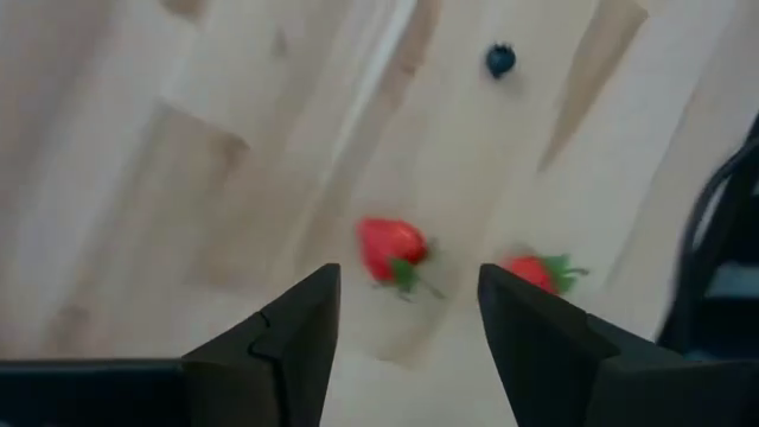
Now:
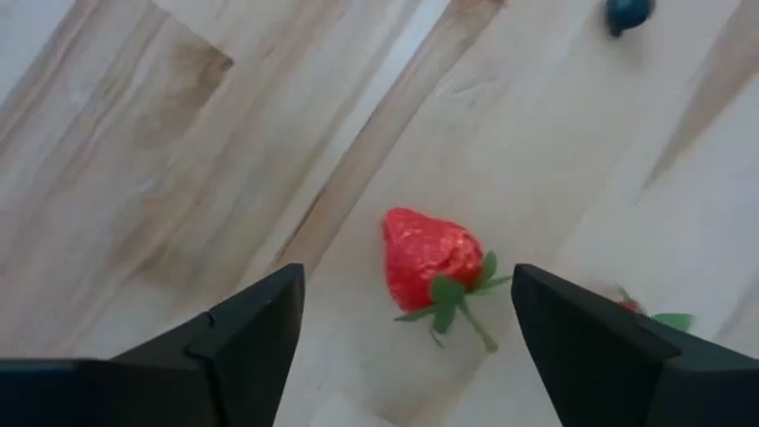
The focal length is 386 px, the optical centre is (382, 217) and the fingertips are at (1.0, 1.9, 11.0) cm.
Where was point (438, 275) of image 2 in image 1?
[392, 254]
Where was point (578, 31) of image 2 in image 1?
[471, 80]
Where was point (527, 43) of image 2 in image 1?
[436, 94]
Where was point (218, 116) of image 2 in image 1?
[243, 180]
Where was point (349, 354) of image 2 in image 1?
[348, 315]
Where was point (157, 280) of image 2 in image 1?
[215, 281]
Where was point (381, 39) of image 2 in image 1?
[338, 111]
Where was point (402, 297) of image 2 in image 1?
[374, 273]
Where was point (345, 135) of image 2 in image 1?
[325, 176]
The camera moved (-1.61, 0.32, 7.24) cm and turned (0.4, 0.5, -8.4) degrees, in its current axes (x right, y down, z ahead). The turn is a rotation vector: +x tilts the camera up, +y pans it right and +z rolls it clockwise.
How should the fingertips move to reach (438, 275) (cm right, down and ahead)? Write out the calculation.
In image 1: (392, 254)
Lens distortion: small
Corrected for the turn = (392, 254) rotated by (-0.4, -0.5, 8.4) degrees = (383, 258)
Shift in x = 383 − 438 = -55 px
Pixels from centre = 383 − 382 = 1 px
Depth = (focal length × move right − pixels from centre × move ahead) ÷ shift = (386 × (-1.61) − 1 × 7.24) ÷ (-55) = (-621.46 − 7.24) ÷ (-55) = -628.7 ÷ (-55) = 11.4 cm
Right of the camera = (x − centre x) × depth ÷ focal length = (438 − 382) × 11.4 ÷ 386 = 1.7 cm
Down from the camera = (y − centre y) × depth ÷ focal length = (275 − 217) × 11.4 ÷ 386 = 1.7 cm
Offset = (right, down, depth) − fingertips = (1.7, 1.7, 11.4) − (1.0, 1.9, 11.0) = (0.7, -0.2, 0.4) cm
Between the fingers? yes
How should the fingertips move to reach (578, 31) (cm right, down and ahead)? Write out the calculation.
In image 1: (471, 80)
Lens distortion: small
Corrected for the turn = (471, 80) rotated by (-0.4, -0.5, 8.4) degrees = (486, 97)
Shift in x = 486 − 578 = -92 px
Pixels from centre = 486 − 382 = 104 px
Depth = (focal length × move right − pixels from centre × move ahead) ÷ shift = (386 × (-1.61) − 104 × 7.24) ÷ (-92) = (-621.46 − 752.96) ÷ (-92) = -1374.42 ÷ (-92) = 14.9 cm
Right of the camera ≈ 7.7 cm
Down from the camera ≈ -7.3 cm
Offset = (right, down, depth) − fingertips = (7.7, -7.3, 14.9) − (1.0, 1.9, 11.0) = (6.7, -9.2, 3.9) cm
Between the fingers? no
